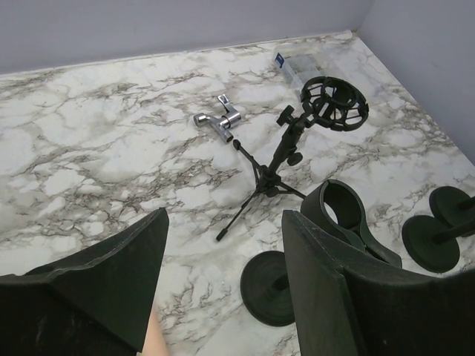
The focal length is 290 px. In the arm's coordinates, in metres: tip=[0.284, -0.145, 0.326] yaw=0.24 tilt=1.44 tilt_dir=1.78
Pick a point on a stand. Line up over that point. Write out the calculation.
Stand: at (330, 99)
Spot straight below the gripper: (189, 310)
Offset right in the picture ~ 0.151 m
Offset up in the picture ~ 0.229 m
Picture right, in the arm's axes = (cos(yaw), sin(yaw)) = (cos(0.24), sin(0.24)) = (0.971, 0.238)
Picture up, in the arm's axes = (-sin(yaw), cos(yaw)) = (-0.238, 0.971)
Move = offset right * picture right + offset up * picture up = 0.151 * (0.971, 0.238) + 0.229 * (-0.238, 0.971) = (0.092, 0.258) m
New position = tip + move = (0.284, -0.145) + (0.092, 0.258) = (0.376, 0.113) m
Length of the move = sqrt(0.092**2 + 0.258**2) = 0.274 m
Lined up before moving (within 0.02 m)? 0.274 >= 0.02, so no
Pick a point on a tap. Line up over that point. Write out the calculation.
Tap: at (233, 116)
Spot straight below the gripper: (189, 310)
Offset right in the picture ~ 0.053 m
Offset up in the picture ~ 0.343 m
Picture right, in the arm's axes = (cos(yaw), sin(yaw)) = (cos(0.24), sin(0.24)) = (0.971, 0.238)
Picture up, in the arm's axes = (-sin(yaw), cos(yaw)) = (-0.238, 0.971)
Move = offset right * picture right + offset up * picture up = 0.053 * (0.971, 0.238) + 0.343 * (-0.238, 0.971) = (-0.030, 0.346) m
New position = tip + move = (0.284, -0.145) + (-0.030, 0.346) = (0.254, 0.201) m
Length of the move = sqrt((-0.030)**2 + 0.346**2) = 0.347 m
Lined up before moving (within 0.02 m)? 0.347 >= 0.02, so no
